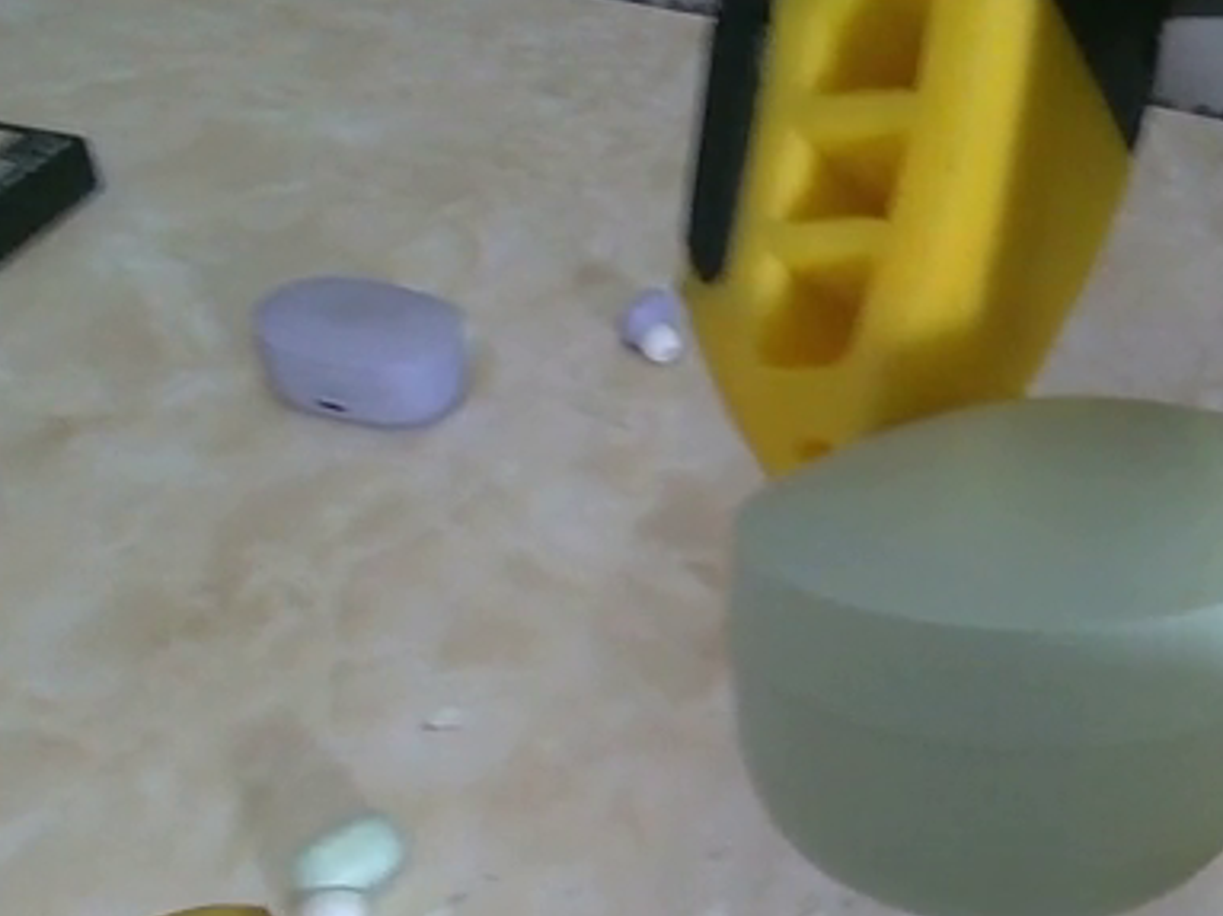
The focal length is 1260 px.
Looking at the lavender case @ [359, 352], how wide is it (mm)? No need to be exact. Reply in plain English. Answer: About 56 mm.
